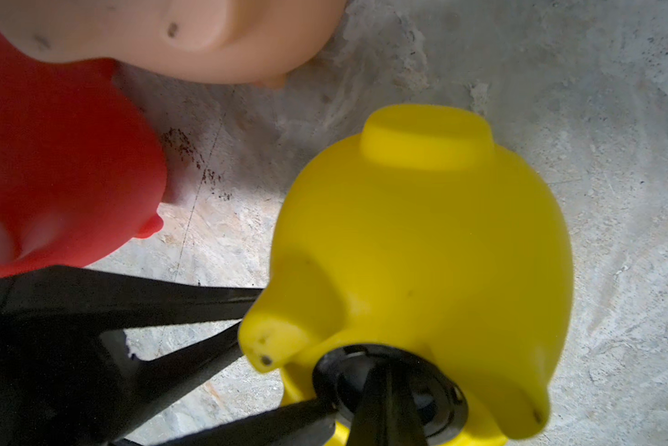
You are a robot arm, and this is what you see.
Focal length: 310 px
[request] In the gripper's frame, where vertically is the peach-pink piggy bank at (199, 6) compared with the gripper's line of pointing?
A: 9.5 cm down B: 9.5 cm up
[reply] B
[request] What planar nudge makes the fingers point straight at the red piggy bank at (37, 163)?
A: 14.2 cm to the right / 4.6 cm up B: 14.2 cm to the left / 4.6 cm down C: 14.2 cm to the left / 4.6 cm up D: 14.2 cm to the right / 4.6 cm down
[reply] C
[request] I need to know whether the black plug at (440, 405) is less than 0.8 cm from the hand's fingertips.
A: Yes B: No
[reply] B
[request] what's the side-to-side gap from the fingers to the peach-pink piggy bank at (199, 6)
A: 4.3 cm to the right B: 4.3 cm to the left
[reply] B
